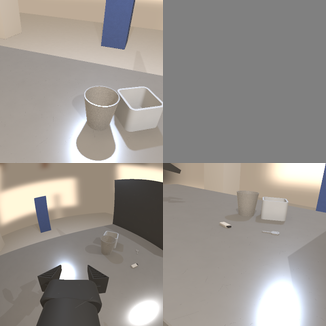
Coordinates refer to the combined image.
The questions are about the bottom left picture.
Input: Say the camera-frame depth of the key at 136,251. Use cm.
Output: approximately 44.9 centimetres
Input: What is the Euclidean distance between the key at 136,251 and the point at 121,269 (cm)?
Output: approximately 23.5 centimetres
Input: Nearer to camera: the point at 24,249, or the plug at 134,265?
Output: the plug at 134,265
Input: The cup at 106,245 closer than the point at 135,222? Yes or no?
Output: yes
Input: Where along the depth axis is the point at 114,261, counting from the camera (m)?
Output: approximately 0.395 metres
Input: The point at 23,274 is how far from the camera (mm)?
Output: approximately 311 millimetres
